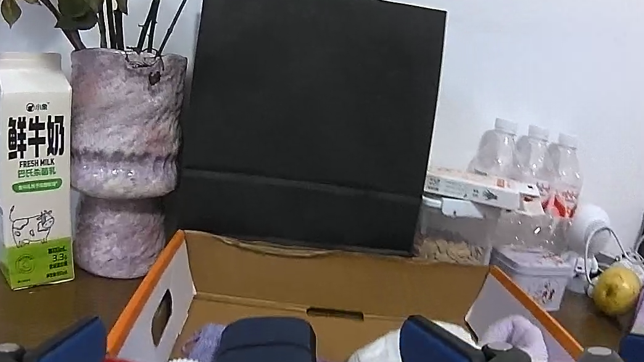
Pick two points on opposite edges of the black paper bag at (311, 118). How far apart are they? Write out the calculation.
True span: about 24.8 cm
Edge pixels: (189, 100), (431, 136)
Span in pixels = sqrt((431 - 189)^2 + (136 - 100)^2) = 245 px
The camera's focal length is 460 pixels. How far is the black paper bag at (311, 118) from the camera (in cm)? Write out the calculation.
Distance from the camera = focal length * true span / span in pixels = 460 * 24.8 / 245 = 46.6 cm
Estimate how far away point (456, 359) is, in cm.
10.1
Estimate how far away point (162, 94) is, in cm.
43.7
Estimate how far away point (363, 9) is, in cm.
42.3
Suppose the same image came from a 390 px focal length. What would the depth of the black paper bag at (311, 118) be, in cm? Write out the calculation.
Distance from the camera = focal length * true span / span in pixels = 390 * 24.8 / 245 = 39.5 cm
